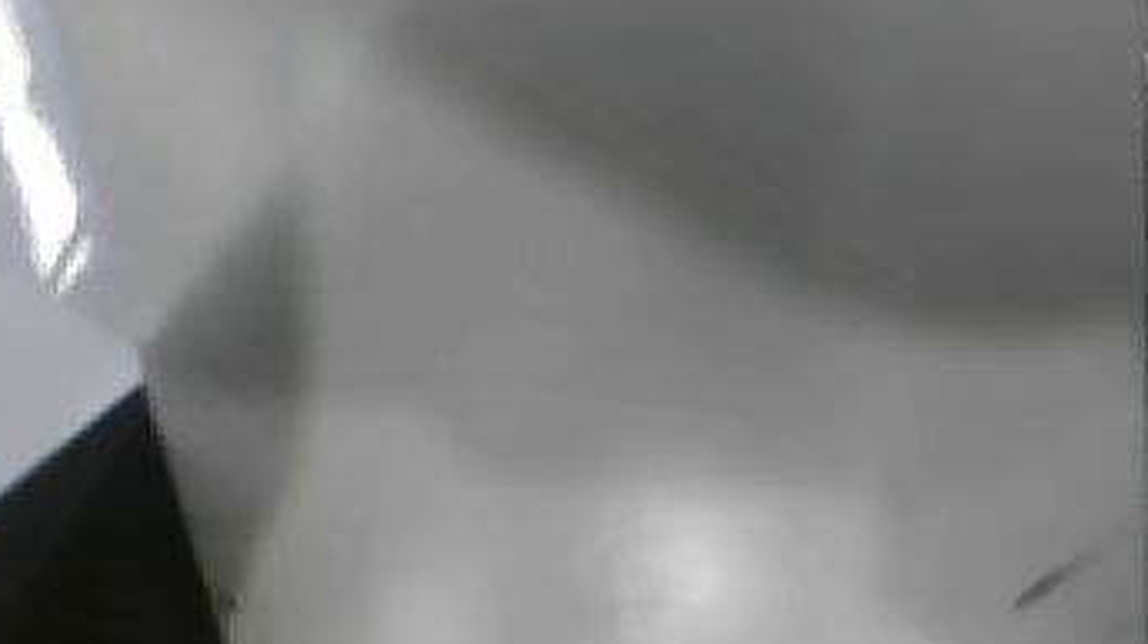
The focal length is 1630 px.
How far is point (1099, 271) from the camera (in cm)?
9.1
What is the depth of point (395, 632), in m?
0.108
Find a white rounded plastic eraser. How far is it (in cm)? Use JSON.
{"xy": [639, 225], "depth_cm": 9.3}
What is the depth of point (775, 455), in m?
0.098
